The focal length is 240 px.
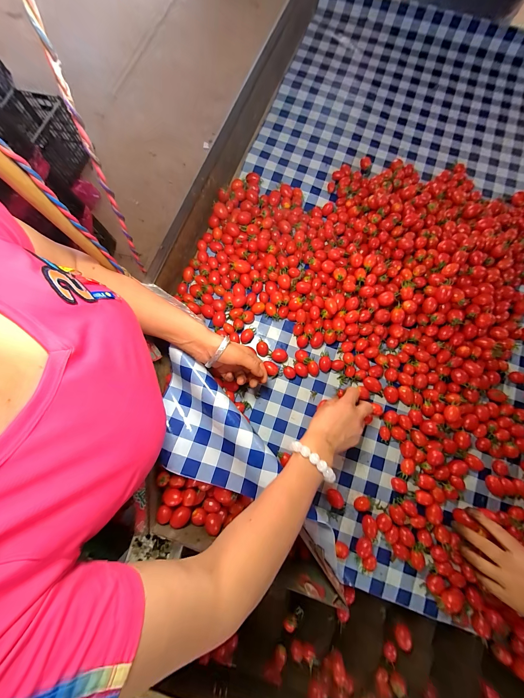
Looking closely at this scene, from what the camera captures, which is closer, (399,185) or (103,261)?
(103,261)

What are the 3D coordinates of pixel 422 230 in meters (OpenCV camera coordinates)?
(0.347, -0.256, 0.511)

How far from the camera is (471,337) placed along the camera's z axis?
47.8 centimetres

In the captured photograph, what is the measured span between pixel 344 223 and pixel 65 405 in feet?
1.955

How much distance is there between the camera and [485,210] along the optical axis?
0.516 meters

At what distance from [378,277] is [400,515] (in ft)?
1.492

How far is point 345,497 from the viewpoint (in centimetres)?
43.7

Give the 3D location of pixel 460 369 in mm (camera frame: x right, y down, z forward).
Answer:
(388, 41, 462)

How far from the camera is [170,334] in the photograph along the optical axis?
0.370 m

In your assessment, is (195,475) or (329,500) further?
(329,500)

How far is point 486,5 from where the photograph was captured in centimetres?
71.8

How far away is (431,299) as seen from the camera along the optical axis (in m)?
0.475

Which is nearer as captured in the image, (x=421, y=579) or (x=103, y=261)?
(x=103, y=261)

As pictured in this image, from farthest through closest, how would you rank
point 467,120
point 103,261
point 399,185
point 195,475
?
1. point 467,120
2. point 399,185
3. point 195,475
4. point 103,261

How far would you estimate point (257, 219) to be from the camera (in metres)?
0.528

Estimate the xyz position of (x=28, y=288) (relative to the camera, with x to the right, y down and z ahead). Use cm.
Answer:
(-19.8, -5.1, 20.1)

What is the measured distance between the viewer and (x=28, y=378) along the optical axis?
0.586ft

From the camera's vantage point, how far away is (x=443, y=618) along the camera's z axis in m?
0.413

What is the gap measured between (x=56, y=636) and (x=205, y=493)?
0.861 ft

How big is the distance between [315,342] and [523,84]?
958 mm

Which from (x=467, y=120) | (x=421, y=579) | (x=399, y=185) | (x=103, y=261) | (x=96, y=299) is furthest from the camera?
(x=467, y=120)

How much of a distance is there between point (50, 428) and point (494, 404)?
684 millimetres

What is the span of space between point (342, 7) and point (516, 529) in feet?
4.501
